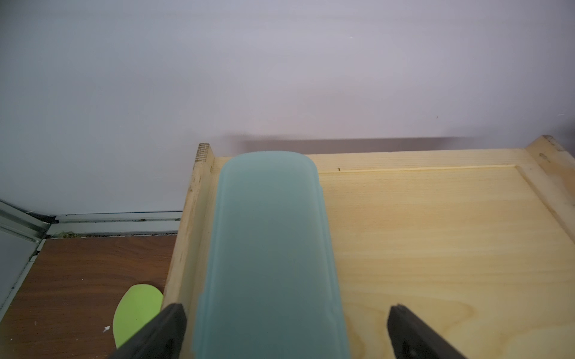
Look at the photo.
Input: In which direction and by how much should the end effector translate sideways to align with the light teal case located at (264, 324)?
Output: 1.1 centimetres left
